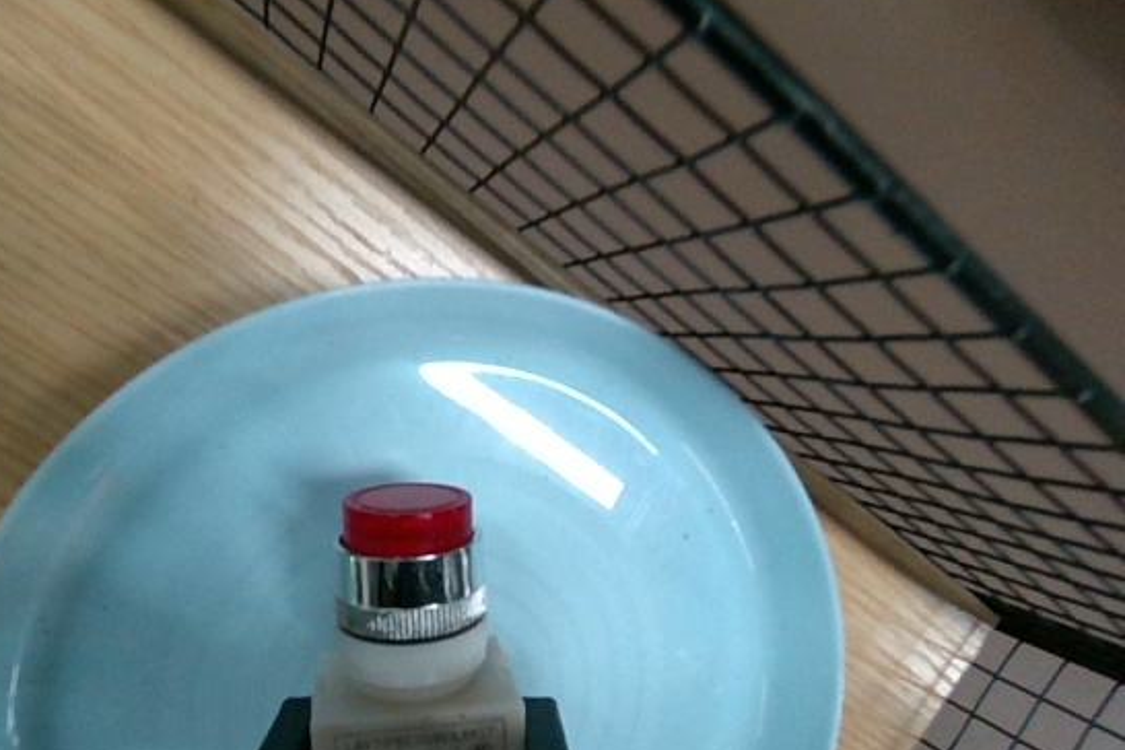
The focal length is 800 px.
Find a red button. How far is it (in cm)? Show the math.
Pixel: (390, 520)
Endpoints: (345, 520), (470, 520)
Size in pixels = 470 - 345 = 125 px
Actual size ≈ 2.2 cm
Depth = focal length * actual size / size in pixels = 800 * 2.2 / 125 = 14.1 cm
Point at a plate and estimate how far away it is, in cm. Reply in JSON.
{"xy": [143, 608], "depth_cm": 15.8}
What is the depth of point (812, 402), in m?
0.158
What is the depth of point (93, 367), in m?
0.152
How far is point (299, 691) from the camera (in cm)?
16.9
